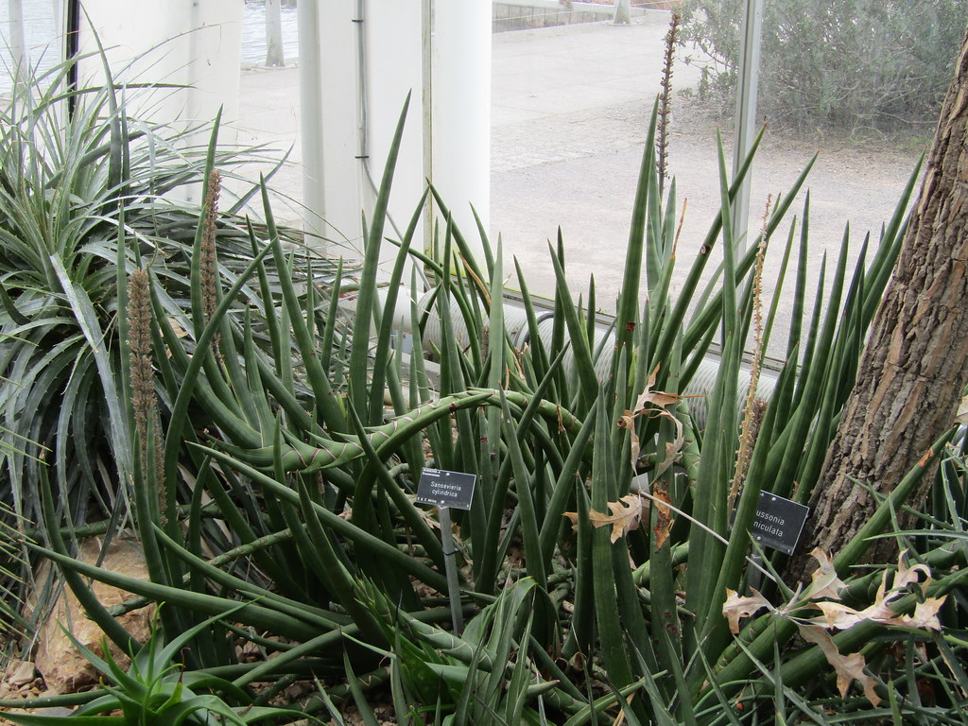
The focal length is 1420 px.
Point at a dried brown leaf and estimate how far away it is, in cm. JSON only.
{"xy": [842, 663], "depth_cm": 184.9}
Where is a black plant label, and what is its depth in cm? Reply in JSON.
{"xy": [778, 523], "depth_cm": 209.7}
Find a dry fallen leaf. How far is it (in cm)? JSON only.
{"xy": [880, 602], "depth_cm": 180.4}
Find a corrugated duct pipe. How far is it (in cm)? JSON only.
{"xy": [603, 361], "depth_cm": 408.2}
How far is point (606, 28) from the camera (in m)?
4.79
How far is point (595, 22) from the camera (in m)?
4.83
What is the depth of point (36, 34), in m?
4.28
